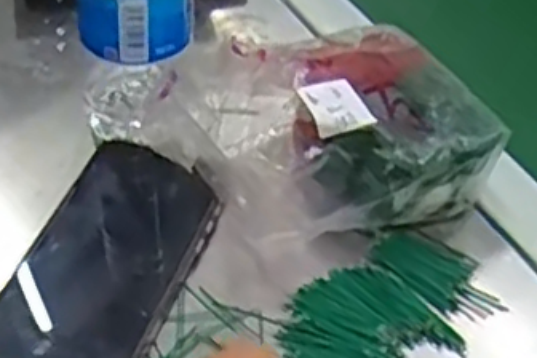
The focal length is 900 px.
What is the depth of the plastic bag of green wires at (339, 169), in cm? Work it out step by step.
Opposite edges: (228, 30), (470, 208)
Actual size ≈ 16.1 cm
Apparent size = √((470 − 228)² + (208 − 30)²) = 300 px
Distance = focal length × actual size / apparent size = 900 × 16.1 / 300 = 48.3 cm
